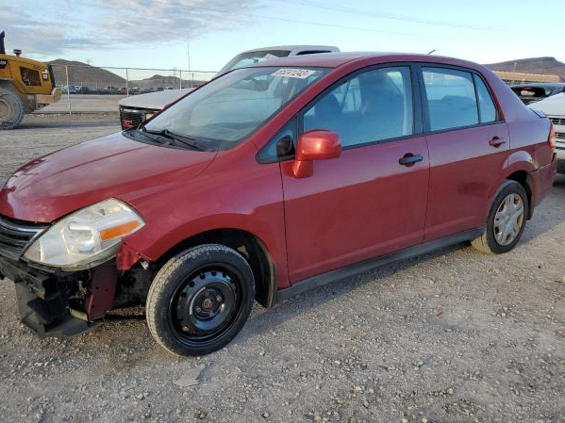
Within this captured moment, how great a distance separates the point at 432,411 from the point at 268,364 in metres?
0.92

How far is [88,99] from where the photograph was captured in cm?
3080

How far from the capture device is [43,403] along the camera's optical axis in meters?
2.38

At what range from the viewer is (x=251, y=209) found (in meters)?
2.73

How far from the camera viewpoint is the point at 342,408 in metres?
2.42

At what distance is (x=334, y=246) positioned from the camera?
3.17 meters

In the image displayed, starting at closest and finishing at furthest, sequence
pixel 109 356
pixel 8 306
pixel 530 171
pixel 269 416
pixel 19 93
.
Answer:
pixel 269 416
pixel 109 356
pixel 8 306
pixel 530 171
pixel 19 93

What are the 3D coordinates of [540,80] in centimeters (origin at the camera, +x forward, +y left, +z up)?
(4450, -2377, 1210)

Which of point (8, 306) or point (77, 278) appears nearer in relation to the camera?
point (77, 278)

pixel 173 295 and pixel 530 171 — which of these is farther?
pixel 530 171

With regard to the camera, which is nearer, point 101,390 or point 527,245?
point 101,390

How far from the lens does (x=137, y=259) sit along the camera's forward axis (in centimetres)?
246

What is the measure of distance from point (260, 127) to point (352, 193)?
0.75 m

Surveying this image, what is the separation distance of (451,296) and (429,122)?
52.8 inches

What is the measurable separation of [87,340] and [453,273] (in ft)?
9.65

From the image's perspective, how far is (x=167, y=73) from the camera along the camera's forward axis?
24.4 metres

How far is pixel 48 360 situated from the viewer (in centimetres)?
272

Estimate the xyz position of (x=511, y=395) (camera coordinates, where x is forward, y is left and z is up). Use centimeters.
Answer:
(255, -122, -98)

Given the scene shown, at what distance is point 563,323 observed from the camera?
333 cm

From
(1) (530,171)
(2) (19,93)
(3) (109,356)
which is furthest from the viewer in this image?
(2) (19,93)

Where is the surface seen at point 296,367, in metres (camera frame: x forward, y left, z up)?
(2.74, -0.08, -0.90)

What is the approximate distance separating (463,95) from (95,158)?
2.92m

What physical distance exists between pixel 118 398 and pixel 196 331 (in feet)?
1.78
